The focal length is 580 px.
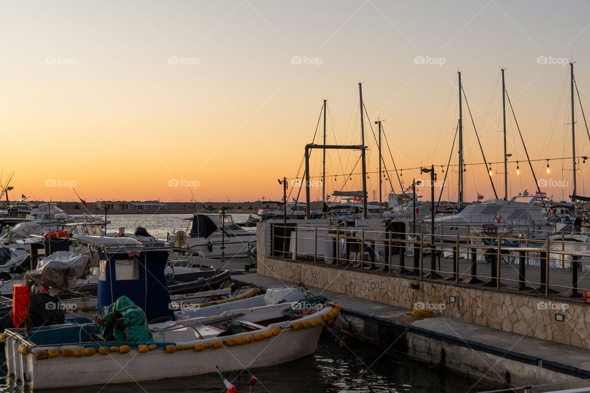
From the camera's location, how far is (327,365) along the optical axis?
41.4ft

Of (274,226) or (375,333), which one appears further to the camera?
(274,226)

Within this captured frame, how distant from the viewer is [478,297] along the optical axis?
12.2 metres

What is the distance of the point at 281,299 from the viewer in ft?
47.5

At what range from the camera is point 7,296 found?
54.4ft

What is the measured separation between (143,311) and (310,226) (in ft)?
30.2

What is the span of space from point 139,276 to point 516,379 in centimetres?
820

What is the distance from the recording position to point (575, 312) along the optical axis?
10227mm

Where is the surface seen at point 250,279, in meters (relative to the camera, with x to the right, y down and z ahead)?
(-1.56, 2.92, 20.23)

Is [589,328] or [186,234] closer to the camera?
[589,328]

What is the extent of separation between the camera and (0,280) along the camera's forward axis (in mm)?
17797

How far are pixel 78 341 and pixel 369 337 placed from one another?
20.7 feet

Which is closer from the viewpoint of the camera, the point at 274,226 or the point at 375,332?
the point at 375,332

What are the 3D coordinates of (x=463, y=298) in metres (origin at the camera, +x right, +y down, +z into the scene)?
(3.69, 2.22, 12.59)

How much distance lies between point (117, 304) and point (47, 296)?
67.0 inches

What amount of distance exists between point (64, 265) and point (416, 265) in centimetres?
895

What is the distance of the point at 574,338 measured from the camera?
10195 millimetres

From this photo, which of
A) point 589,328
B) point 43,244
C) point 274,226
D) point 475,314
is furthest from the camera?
point 274,226

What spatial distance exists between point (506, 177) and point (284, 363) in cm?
3294

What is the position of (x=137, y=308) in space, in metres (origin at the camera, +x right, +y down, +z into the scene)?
(-3.01, 2.15, 11.06)

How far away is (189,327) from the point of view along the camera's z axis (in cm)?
1200

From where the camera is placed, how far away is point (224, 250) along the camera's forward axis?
1414 inches

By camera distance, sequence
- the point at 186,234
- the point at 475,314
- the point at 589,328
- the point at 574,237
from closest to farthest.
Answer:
the point at 589,328
the point at 475,314
the point at 574,237
the point at 186,234
